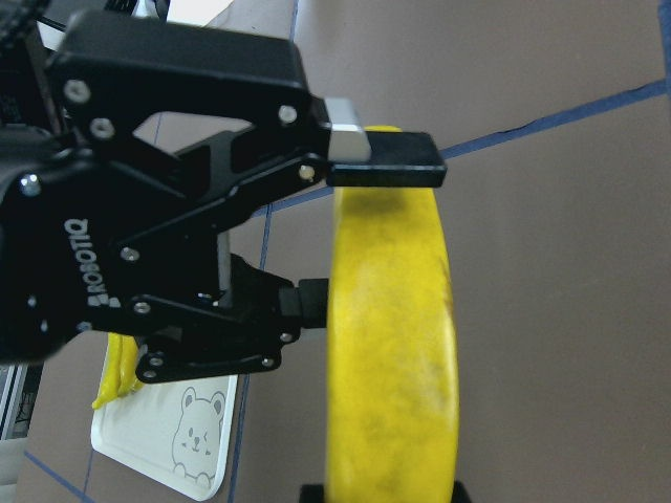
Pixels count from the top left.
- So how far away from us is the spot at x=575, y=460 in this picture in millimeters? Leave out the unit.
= 272
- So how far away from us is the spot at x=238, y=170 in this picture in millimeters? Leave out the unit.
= 152
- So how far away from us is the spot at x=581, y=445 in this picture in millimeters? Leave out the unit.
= 272
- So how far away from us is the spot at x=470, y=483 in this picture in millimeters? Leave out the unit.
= 313
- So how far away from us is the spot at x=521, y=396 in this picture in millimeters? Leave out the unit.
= 303
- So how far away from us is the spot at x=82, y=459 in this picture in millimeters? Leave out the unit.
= 777
